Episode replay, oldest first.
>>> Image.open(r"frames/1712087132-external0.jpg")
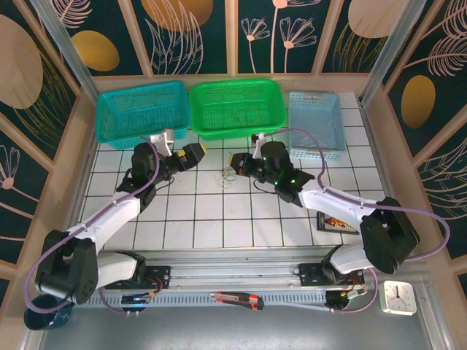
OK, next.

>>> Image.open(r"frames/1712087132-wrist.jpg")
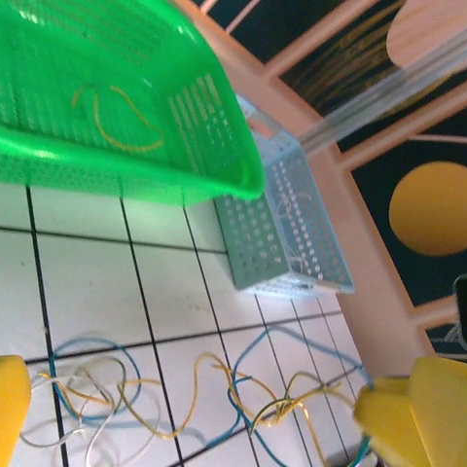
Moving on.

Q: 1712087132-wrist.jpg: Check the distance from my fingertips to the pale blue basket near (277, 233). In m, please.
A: 0.371
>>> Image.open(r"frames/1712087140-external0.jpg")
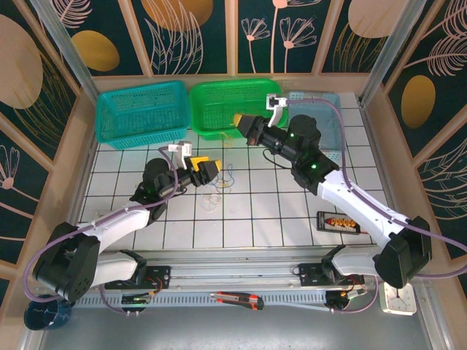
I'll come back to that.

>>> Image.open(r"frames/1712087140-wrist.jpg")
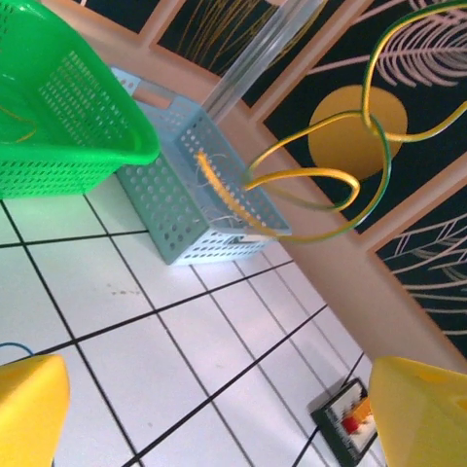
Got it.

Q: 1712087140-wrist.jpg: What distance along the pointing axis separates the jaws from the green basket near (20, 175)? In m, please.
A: 0.236
